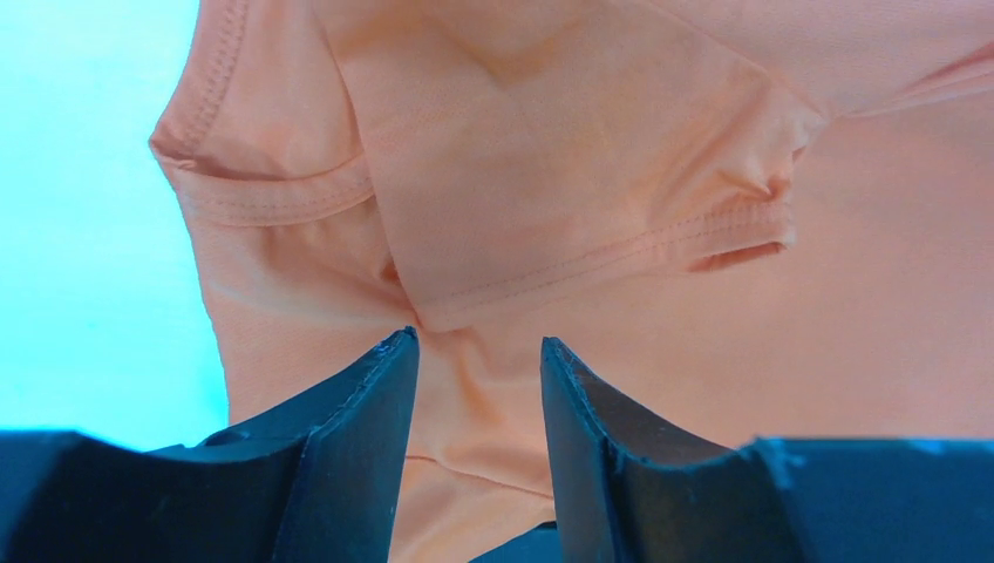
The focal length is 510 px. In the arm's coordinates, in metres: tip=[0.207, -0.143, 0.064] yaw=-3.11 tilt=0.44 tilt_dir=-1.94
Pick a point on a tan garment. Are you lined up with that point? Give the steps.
Tan garment: pixel (491, 173)
Where the gripper would land: (456, 263)
Error right in the picture ≈ 0.014 m
Error up in the picture ≈ 0.036 m
Picture right, in the arm's axes = (cos(yaw), sin(yaw)) = (cos(-3.11), sin(-3.11)) = (-1.000, -0.032)
Picture up, in the arm's axes = (-sin(yaw), cos(yaw)) = (0.032, -1.000)
Move = error right · picture right + error up · picture up = 0.014 · (-1.000, -0.032) + 0.036 · (0.032, -1.000) = (-0.013, -0.036) m
New position = tip + move = (0.207, -0.143) + (-0.013, -0.036) = (0.194, -0.179) m
Length of the move = √((-0.013)² + (-0.036)²) = 0.038 m
Lined up (within 0.02 m)? 0.038 ≥ 0.02, so no
